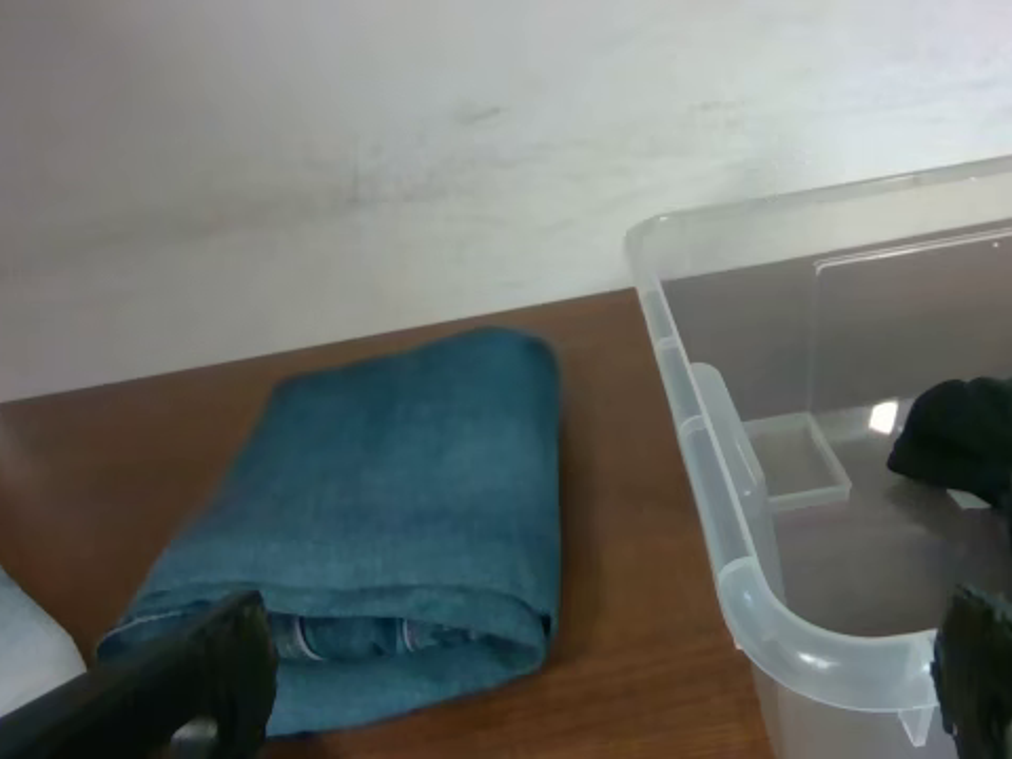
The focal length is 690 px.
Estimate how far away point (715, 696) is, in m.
0.27
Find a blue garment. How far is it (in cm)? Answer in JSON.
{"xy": [382, 517], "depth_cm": 31.7}
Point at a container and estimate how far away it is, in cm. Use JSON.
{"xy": [835, 296], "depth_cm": 37.3}
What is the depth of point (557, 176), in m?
0.58
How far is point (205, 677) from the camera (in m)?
0.08
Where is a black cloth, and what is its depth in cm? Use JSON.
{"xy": [985, 424], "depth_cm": 31.6}
